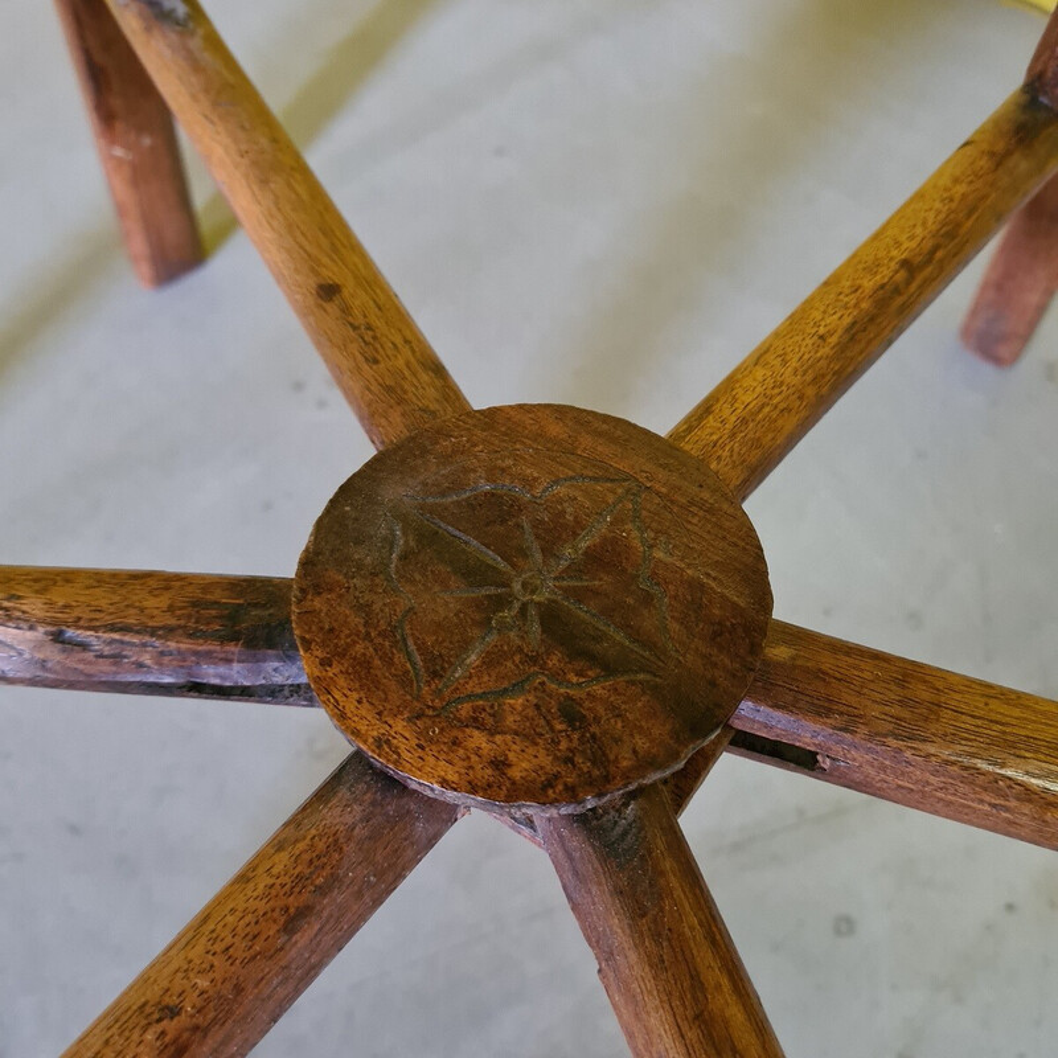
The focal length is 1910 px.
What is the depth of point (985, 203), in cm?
70.8
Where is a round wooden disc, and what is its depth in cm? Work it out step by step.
Location: (532, 607)
Edges: (294, 619), (770, 595)
Apparent size = √((770 - 294)² + (619 - 595)²) = 477 px
Real size ≈ 14.0 cm
Depth = focal length × real size / apparent size = 1910 × 14.0 / 477 = 56.1 cm
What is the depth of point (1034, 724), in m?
0.587
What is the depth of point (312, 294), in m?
0.673
